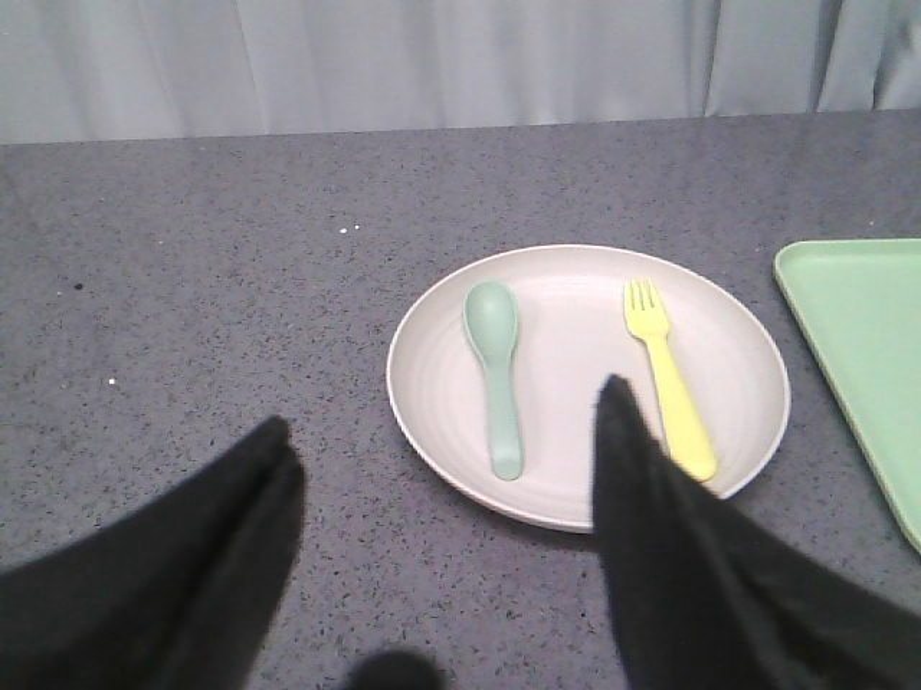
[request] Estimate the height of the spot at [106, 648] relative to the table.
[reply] It's 0.251 m up.
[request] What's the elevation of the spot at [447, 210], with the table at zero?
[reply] It's 0.000 m up.
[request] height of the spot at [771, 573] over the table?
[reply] Its height is 0.244 m.
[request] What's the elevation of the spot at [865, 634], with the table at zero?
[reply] Its height is 0.249 m.
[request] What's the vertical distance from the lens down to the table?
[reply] It's 0.315 m up.
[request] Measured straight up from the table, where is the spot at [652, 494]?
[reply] It's 0.235 m up.
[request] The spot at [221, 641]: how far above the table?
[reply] Its height is 0.232 m.
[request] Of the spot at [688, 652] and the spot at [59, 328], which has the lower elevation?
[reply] The spot at [59, 328] is lower.
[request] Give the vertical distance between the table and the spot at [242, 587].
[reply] Its height is 0.233 m.
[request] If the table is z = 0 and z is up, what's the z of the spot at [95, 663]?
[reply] Its height is 0.252 m.
